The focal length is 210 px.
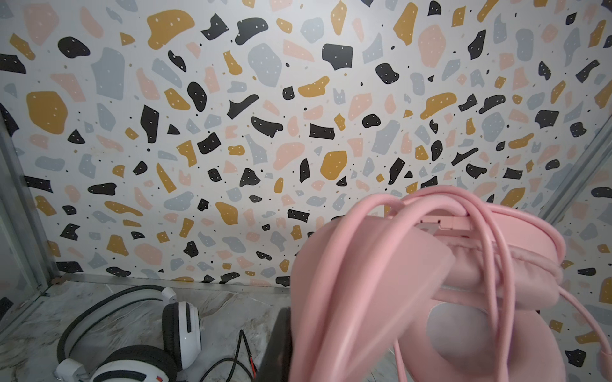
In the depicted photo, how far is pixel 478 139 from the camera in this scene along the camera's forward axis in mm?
482

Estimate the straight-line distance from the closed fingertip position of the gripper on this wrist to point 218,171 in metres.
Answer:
0.40

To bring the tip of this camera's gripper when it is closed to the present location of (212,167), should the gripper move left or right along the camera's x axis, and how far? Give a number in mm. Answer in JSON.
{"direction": "left", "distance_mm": 178}

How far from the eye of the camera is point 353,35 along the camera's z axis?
369 millimetres

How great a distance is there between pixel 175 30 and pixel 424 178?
21.82 inches

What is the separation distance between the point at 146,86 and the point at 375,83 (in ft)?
1.32

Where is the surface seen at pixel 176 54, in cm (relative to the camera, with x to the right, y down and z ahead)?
(-20.2, -22.0, 34.3)

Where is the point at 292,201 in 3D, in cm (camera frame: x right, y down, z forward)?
(-2.2, 0.3, 49.0)

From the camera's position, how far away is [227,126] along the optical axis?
401 mm

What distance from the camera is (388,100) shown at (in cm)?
42.2

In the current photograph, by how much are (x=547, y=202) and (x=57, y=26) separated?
108.2 cm

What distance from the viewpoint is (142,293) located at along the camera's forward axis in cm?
44.8

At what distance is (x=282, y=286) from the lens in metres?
0.60

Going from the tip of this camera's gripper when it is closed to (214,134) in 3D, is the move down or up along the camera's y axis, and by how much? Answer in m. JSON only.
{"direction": "up", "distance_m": 0.167}

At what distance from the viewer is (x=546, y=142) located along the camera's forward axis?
1.657 feet

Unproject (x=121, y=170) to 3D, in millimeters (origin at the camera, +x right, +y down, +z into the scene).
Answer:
(-343, -55, 407)

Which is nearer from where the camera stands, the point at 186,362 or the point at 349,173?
the point at 186,362

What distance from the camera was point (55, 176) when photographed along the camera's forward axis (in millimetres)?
395

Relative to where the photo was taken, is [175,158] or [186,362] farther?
[175,158]

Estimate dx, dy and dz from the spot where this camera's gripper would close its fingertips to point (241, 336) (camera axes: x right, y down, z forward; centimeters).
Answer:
(-12.3, 20.9, 34.8)

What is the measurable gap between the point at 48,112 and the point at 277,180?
391mm

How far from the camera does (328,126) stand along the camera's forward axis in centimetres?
42.8

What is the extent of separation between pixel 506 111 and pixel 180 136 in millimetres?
675

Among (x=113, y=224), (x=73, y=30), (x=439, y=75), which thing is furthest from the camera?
(x=113, y=224)

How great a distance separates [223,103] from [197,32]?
100 millimetres

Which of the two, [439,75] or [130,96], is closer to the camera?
[130,96]

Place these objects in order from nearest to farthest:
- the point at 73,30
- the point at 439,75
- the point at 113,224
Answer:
1. the point at 73,30
2. the point at 439,75
3. the point at 113,224
